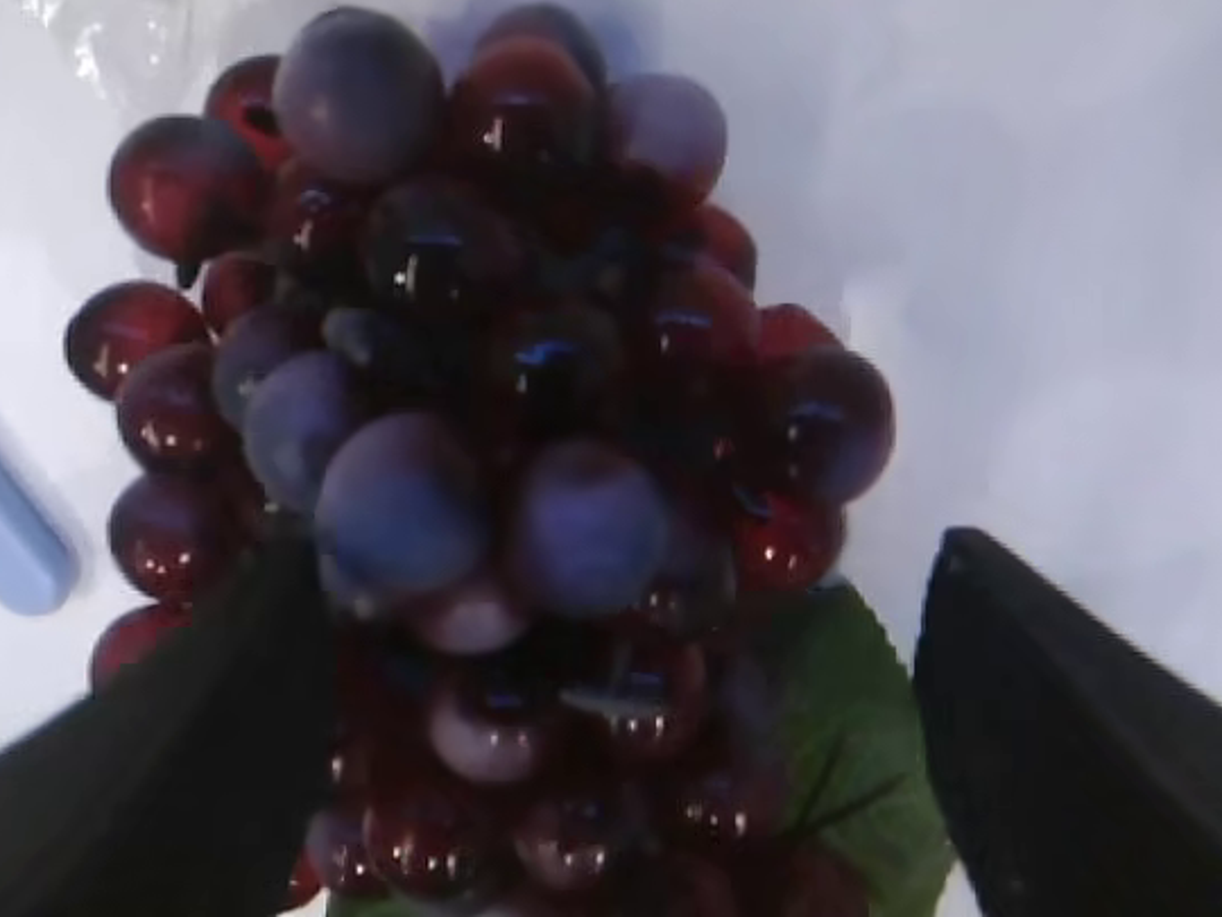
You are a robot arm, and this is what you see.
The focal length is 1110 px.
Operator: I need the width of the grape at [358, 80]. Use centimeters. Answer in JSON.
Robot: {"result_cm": 1.9}
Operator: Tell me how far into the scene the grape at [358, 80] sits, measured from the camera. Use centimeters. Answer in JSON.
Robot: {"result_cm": 12.4}
